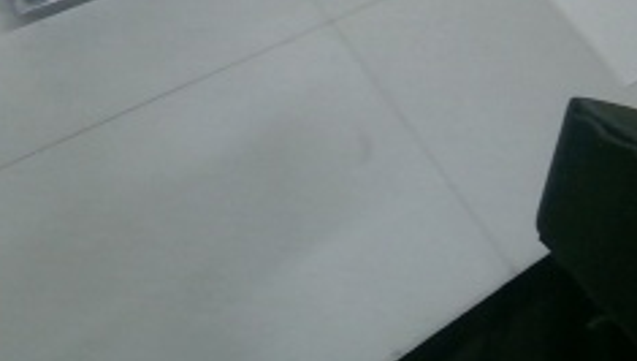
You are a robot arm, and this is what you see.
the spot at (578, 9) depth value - 26 centimeters.
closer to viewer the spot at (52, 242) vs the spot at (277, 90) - The spot at (52, 242).
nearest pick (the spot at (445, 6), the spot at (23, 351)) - The spot at (23, 351).
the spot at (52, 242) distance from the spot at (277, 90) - 9 centimeters.
